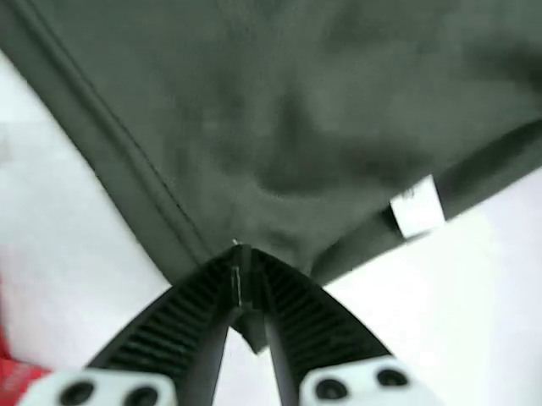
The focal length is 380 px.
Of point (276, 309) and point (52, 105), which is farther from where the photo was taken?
point (52, 105)

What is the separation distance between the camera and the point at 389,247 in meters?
0.147

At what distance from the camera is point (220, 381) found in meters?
0.168

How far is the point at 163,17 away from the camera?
5.06 inches

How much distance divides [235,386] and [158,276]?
0.061 meters

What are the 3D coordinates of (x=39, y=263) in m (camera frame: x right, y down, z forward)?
(-0.095, 0.025, 0.157)

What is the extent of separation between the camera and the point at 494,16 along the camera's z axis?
0.121m

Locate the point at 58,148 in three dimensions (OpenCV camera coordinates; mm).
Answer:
(-79, -20, 143)

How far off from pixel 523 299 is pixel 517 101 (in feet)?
0.250

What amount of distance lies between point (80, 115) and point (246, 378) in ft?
0.413

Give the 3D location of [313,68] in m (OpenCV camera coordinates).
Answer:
(0.014, -0.046, 0.129)

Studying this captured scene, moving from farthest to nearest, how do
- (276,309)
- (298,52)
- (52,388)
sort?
(298,52)
(276,309)
(52,388)

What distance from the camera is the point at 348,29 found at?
0.126 metres

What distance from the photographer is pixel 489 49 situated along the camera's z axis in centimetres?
12.5

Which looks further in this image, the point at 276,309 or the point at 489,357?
the point at 489,357

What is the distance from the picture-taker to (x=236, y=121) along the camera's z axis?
5.37 inches

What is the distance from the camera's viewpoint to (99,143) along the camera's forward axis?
5.58 inches

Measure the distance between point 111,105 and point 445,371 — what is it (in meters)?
0.169

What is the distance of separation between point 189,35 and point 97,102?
0.041m

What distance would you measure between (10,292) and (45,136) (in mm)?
70

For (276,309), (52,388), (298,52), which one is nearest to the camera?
(52,388)

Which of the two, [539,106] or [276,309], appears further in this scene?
[539,106]

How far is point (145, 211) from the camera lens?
14.8cm
